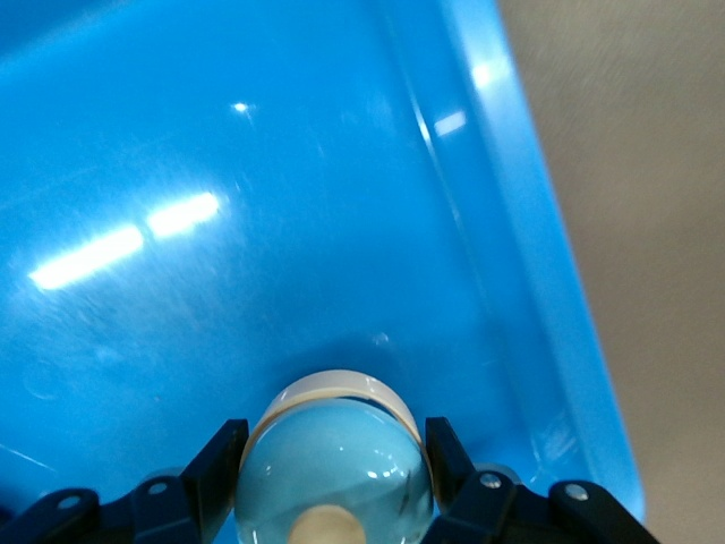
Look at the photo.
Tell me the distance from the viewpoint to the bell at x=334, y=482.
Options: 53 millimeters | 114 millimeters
114 millimeters
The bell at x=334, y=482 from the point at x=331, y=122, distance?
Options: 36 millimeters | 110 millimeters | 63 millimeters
110 millimeters
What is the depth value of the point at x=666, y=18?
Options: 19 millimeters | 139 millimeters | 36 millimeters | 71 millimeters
139 millimeters
